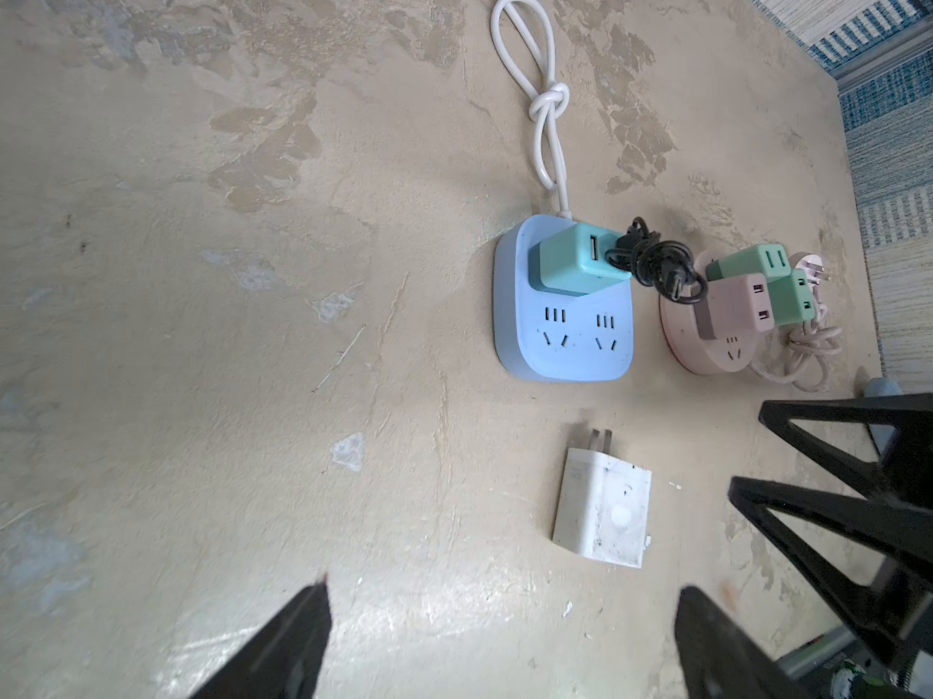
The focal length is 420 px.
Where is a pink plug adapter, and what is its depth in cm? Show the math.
Location: (715, 332)
Opposite edges: (666, 337), (772, 316)
Span in pixels = √((772 − 666)² + (337 − 316)²) = 108 px
Real span ≈ 8.4 cm
Distance = focal length × real span / span in pixels = 420 × 8.4 / 108 = 32.7 cm
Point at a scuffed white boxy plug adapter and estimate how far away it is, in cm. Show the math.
Location: (603, 504)
Opposite edges: (561, 488), (649, 503)
Span in pixels = √((649 − 561)² + (503 − 488)²) = 89 px
Real span ≈ 5.7 cm
Distance = focal length × real span / span in pixels = 420 × 5.7 / 89 = 26.9 cm
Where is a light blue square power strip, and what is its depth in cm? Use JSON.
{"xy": [562, 337], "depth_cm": 25.6}
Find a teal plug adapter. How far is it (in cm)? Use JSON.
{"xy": [764, 259], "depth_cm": 33.1}
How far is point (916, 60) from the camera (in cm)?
64.6
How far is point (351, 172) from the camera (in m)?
0.223
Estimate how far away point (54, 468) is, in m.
0.155
